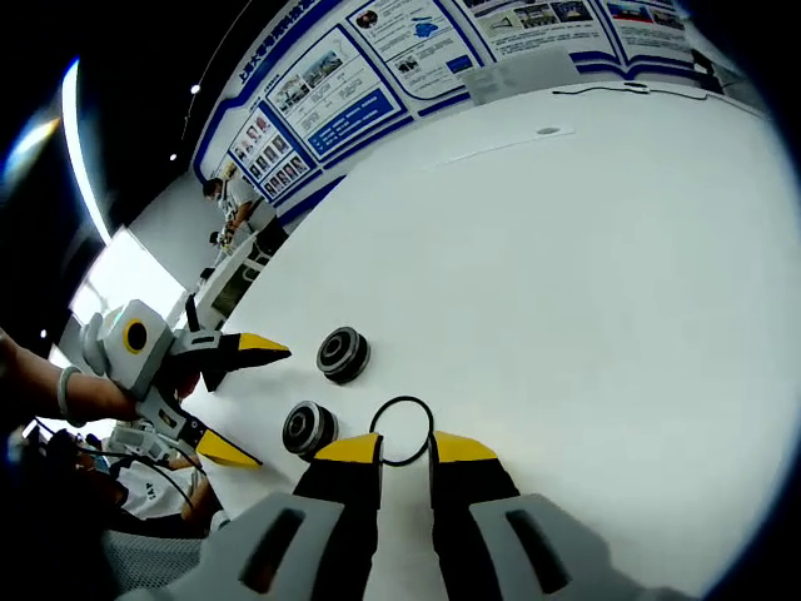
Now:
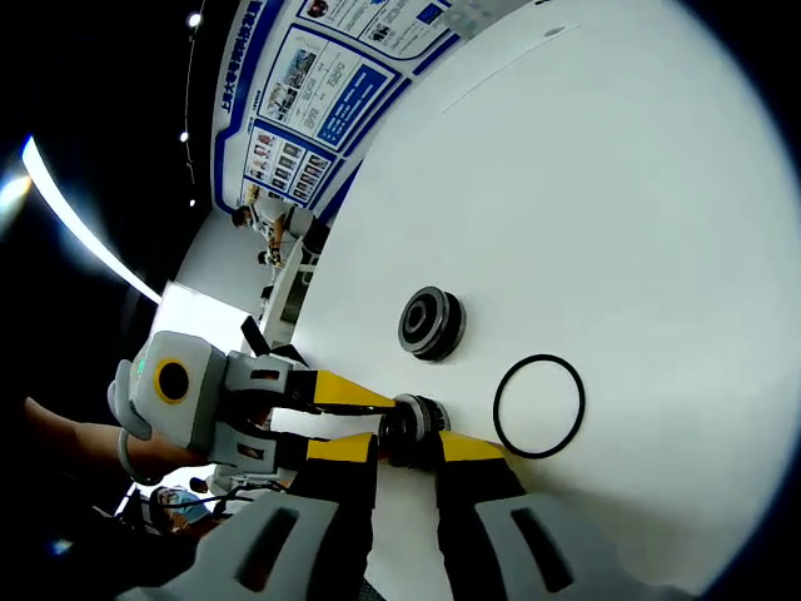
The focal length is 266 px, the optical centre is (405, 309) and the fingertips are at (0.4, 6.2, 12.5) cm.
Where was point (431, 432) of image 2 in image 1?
[322, 438]
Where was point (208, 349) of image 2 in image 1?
[164, 324]
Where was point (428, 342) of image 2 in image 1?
[337, 367]
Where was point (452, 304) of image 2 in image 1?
[361, 345]
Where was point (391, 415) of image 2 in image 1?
[295, 416]
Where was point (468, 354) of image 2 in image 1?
[364, 384]
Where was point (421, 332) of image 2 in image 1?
[333, 358]
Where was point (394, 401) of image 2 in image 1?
[301, 405]
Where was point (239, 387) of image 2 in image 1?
[182, 350]
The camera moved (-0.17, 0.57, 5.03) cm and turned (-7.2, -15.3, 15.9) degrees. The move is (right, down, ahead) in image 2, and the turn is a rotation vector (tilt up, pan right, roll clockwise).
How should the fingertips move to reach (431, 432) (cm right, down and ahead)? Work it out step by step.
Same point in image 1: (322, 438)
Lens distortion: too large to triangulate
Depth by eye ≈ 12.1 cm
Right of the camera ≈ 1.3 cm
Down from the camera ≈ 6.1 cm
Offset = (right, down, depth) − fingertips = (1.3, 6.1, 12.1) − (0.4, 6.2, 12.5) = (0.9, -0.1, -0.4) cm
Between the fingers? yes
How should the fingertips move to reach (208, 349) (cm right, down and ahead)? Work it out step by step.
Same point in image 1: (164, 324)
Lens distortion: too large to triangulate
Depth by eye ≈ 13.9 cm
Right of the camera ≈ -13.1 cm
Down from the camera ≈ 2.7 cm
Offset = (right, down, depth) − fingertips = (-13.1, 2.7, 13.9) − (0.4, 6.2, 12.5) = (-13.5, -3.5, 1.4) cm
Between the fingers? no
